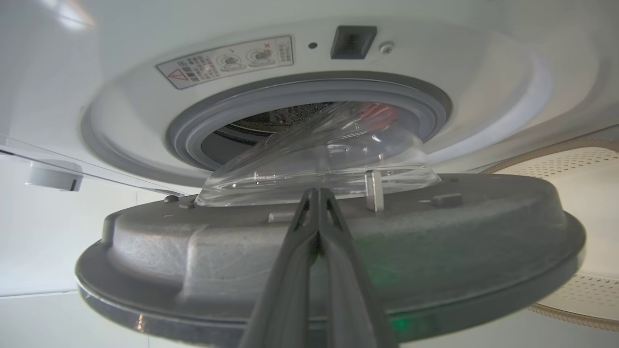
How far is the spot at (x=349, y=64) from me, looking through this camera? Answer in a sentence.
The distance from the camera to the spot at (x=349, y=64) is 130 millimetres.
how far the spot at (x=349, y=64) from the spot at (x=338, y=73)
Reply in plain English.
Straight-line distance, the spot at (x=349, y=64) to the spot at (x=338, y=73): 11 millimetres.
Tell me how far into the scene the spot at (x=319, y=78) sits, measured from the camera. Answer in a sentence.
Looking through the camera, the spot at (x=319, y=78) is about 145 millimetres away.
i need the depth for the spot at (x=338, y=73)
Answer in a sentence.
Looking through the camera, the spot at (x=338, y=73) is about 140 millimetres away.
